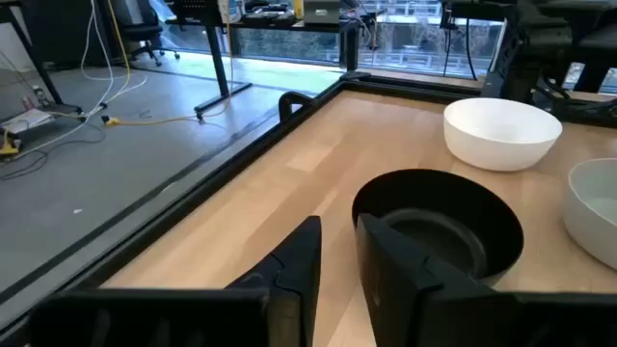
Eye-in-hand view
Operator: Estimate how much forward motion is left before the fingertips come level with the white bowl located at (508, 144).
1. 11.6 inches
2. 16.6 inches
Robot: 1
Operator: Tool tip moves 5 inches along its heading. Still short of the black bowl located at (434, 205) afterwards?
1. No
2. Yes
Robot: 2
Operator: The gripper must shift which way to line up with the black bowl located at (434, 205), left or right?
1. left
2. right
Robot: 2
Operator: Where's the white bowl located at (508, 144) relative to the claw, left or right?
1. left
2. right
Robot: 2
